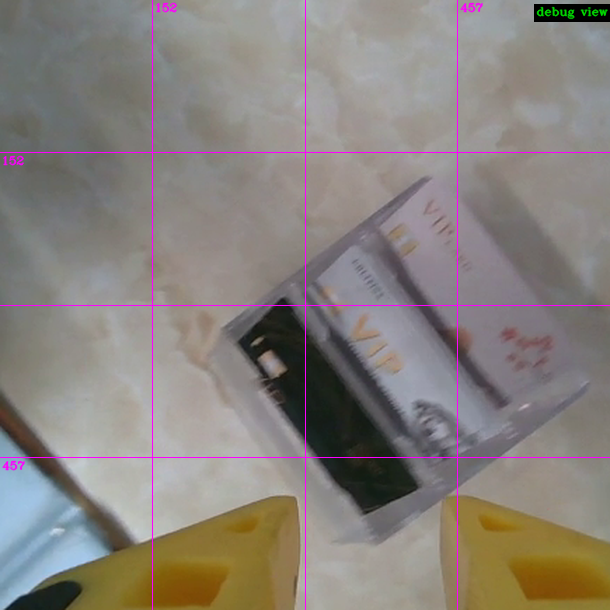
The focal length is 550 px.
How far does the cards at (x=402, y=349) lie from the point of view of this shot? 21.6 cm
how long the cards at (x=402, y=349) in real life 9.0 cm
